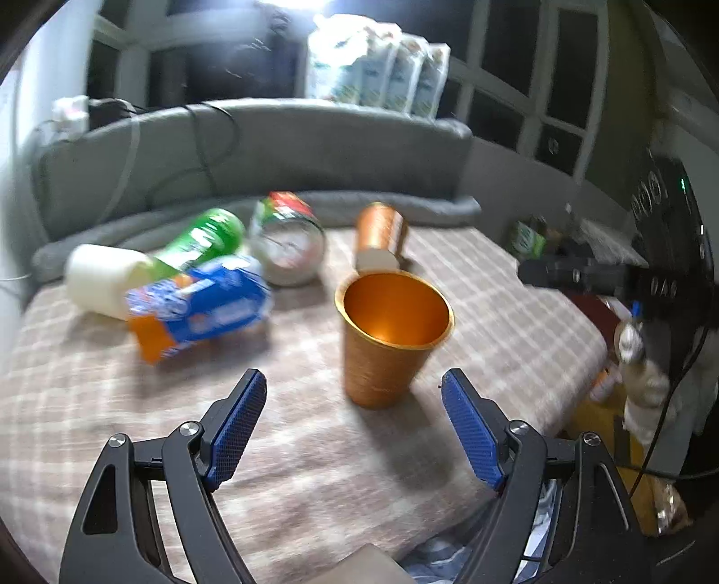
Does the spot at (300,135) sit beyond the 700 millimeters mark from the camera?
Options: Yes | No
No
Range to the spot at (502,197)?
Options: 287 millimeters | 619 millimeters
619 millimeters
How far is it from the spot at (300,135) over to the spot at (561,382)?
Options: 473 millimeters | 989 millimeters | 226 millimeters | 108 millimeters
473 millimeters
Distance of the spot at (267,112) from the lens?
Options: 566 millimeters | 1021 millimeters | 314 millimeters
314 millimeters
Is the spot at (185,209) nearer to the camera than the spot at (550,373), or the other way round?
Options: the spot at (550,373) | the spot at (185,209)
the spot at (550,373)
Estimate the distance between the camera and the spot at (561,382).
Options: 55 millimeters | 230 millimeters | 27 millimeters | 113 millimeters
230 millimeters
Distance from camera to the spot at (420,484): does it exceed 100 millimeters?
Options: No | Yes
Yes
